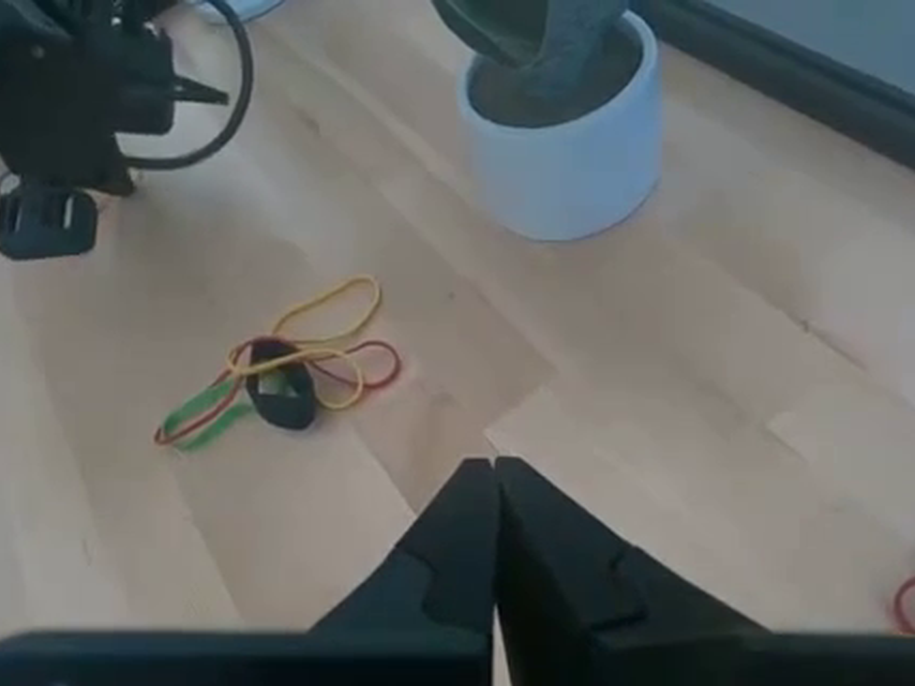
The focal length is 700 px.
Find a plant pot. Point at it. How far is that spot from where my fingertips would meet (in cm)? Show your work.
Where the fingertips would meet: at (485, 499), depth ≈ 10.9 cm
Plant pot: at (566, 174), depth ≈ 33.2 cm
Forward = object depth - fingertip depth = 33.2 - 10.9 = 22.3 cm
Right of the fingertips ≈ 6.1 cm
Down from the fingertips ≈ -11.7 cm
Total distance = √(forward² + right² + down²) = √(22.3² + 6.1² + (-11.7)²) = 25.9 cm
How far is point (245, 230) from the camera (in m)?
0.448
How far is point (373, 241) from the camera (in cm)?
41.1
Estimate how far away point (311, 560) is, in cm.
32.2
